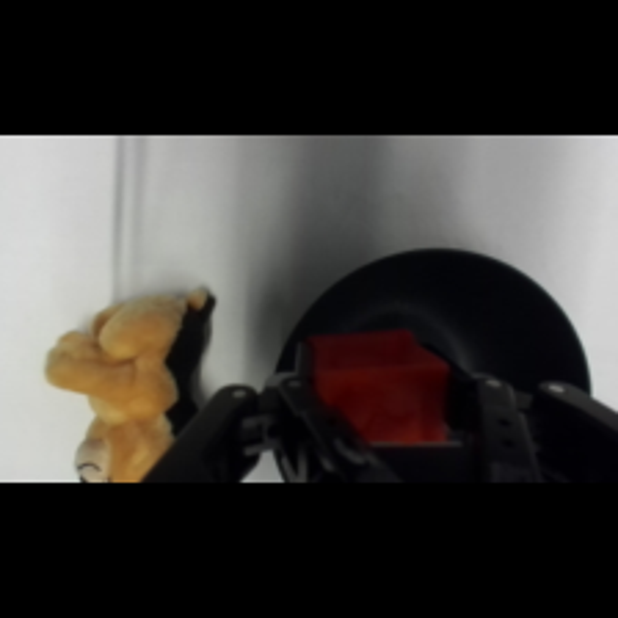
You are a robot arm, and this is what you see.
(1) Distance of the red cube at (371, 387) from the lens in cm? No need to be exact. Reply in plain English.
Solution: Judging by eye, the red cube at (371, 387) is 12 centimeters from the camera.
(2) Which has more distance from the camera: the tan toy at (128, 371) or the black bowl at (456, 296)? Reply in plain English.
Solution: Looking at the black bowl at (456, 296) and the tan toy at (128, 371), the one further back is the black bowl.
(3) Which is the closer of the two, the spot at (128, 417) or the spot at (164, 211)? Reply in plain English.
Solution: Comparing how far the spot at (128, 417) and the spot at (164, 211) are from the camera, the nearer is the spot at (128, 417).
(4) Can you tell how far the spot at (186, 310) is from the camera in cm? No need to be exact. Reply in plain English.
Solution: The distance from the camera to the spot at (186, 310) is 20 centimeters.
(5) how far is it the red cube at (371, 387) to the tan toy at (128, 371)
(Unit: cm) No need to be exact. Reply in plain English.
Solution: The real-world distance between the red cube at (371, 387) and the tan toy at (128, 371) is approximately 13 centimeters.
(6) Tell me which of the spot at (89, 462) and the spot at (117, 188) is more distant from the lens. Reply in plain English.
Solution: Of the spot at (89, 462) and the spot at (117, 188), the one with the larger depth is the spot at (117, 188).
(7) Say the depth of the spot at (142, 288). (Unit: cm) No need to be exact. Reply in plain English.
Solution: From the lens, the spot at (142, 288) is about 23 centimeters away.
